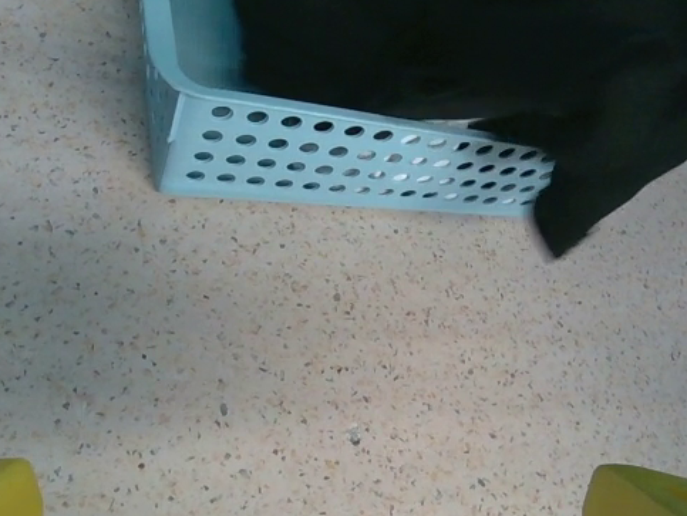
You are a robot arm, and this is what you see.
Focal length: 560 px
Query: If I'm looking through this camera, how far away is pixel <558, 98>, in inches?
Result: That's 8.8 in.
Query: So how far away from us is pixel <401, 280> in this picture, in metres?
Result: 0.313 m.
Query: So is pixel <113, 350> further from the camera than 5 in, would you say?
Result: yes
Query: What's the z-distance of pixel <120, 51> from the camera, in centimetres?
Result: Roughly 29.9 cm from the viewpoint.
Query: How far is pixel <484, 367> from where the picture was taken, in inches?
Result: Looks like 12.2 in.
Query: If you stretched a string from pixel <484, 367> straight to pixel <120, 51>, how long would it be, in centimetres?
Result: Close to 26.5 cm.
